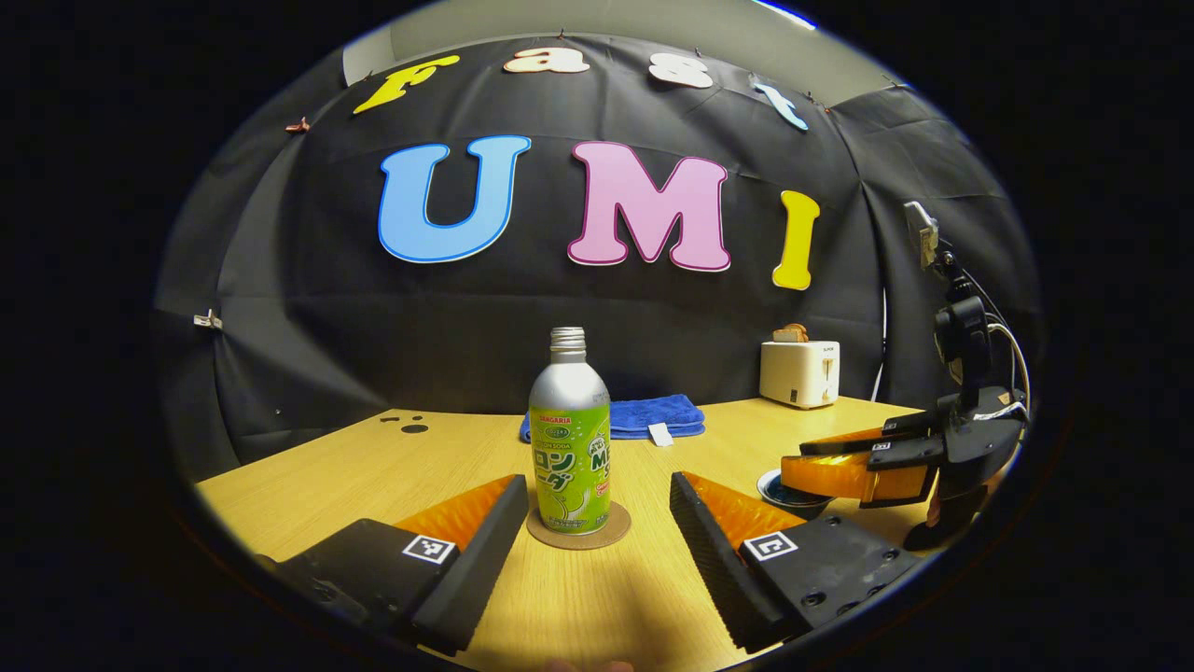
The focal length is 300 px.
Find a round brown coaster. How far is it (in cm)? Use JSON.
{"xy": [578, 542], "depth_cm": 20.8}
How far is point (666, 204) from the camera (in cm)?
56.0
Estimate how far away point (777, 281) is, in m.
0.637
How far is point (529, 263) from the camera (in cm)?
54.5
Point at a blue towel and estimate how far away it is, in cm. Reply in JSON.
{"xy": [673, 412], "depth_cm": 55.2}
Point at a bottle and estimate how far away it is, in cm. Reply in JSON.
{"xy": [570, 395], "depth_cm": 20.4}
